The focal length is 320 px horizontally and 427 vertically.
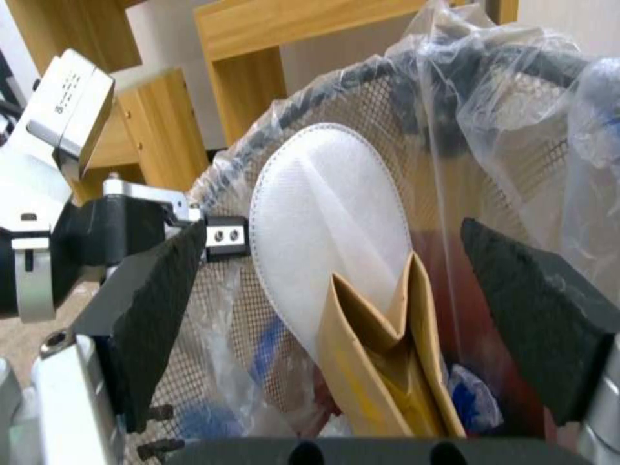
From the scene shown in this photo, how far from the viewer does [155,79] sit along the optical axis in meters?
0.81

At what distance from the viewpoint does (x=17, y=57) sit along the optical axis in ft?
5.47

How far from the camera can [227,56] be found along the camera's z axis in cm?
73.2

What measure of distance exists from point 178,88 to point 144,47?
0.65 metres

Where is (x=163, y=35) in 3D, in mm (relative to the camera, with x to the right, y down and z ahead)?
(-611, -618, 1298)

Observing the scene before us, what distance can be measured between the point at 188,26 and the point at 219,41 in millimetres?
657

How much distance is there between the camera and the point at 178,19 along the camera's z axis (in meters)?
1.25

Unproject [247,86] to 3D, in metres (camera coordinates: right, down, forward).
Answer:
(-0.177, -0.307, 0.870)

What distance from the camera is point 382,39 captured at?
40.72 inches

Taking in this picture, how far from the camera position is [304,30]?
26.18 inches

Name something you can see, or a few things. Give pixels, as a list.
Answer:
- folded brown cardboard scrap (381, 361)
- white flat slipper (329, 227)

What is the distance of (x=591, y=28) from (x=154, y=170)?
1201 millimetres

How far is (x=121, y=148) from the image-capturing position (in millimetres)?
789

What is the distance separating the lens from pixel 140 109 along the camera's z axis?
2.534ft

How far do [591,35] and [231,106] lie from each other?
3.231 ft
